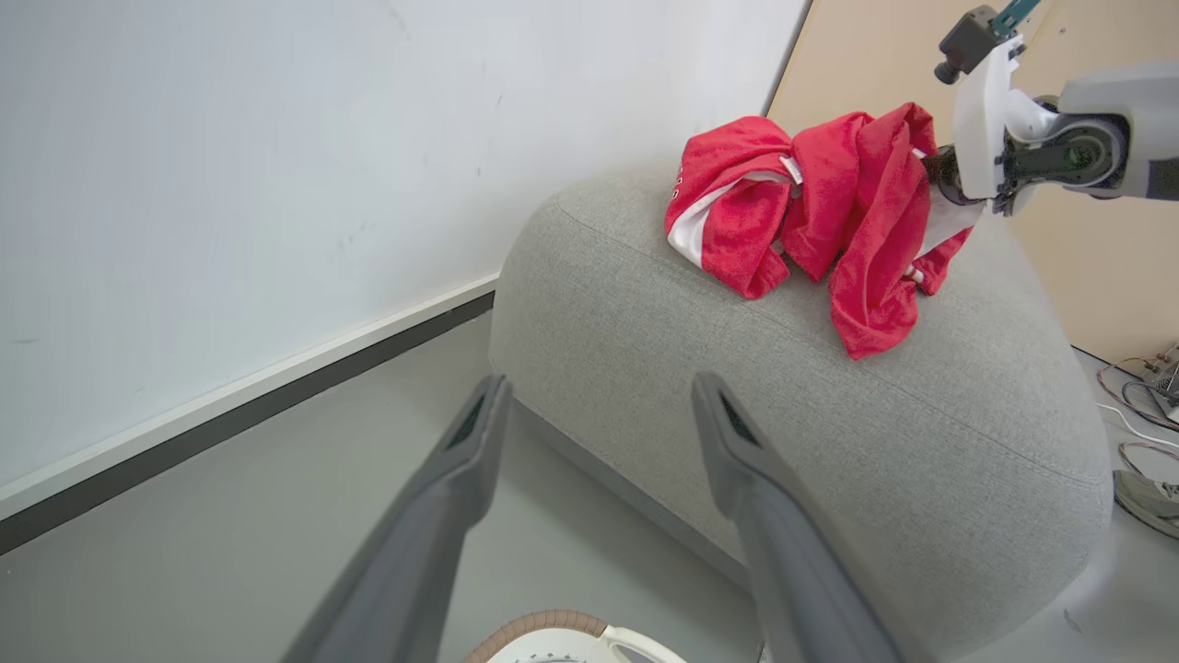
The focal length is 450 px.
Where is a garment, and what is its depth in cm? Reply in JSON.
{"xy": [824, 191], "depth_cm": 33.5}
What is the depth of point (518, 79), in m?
0.59
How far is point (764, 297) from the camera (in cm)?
35.6
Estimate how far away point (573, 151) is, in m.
0.77
